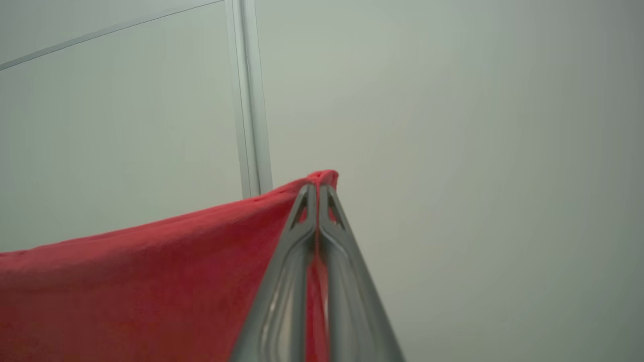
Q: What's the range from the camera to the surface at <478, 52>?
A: 469 mm
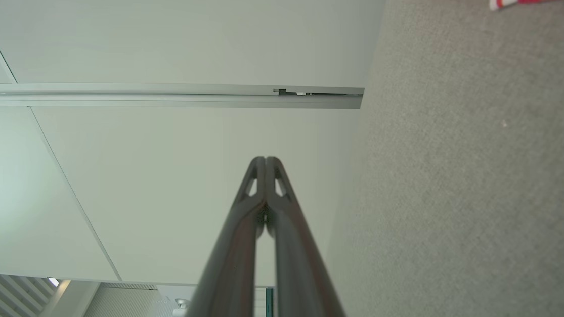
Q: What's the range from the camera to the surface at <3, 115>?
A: 688 mm
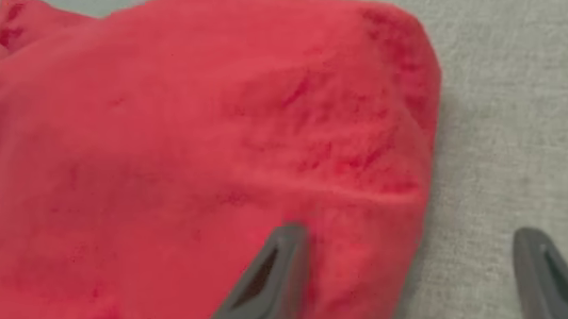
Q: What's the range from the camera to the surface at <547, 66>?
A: 150 mm
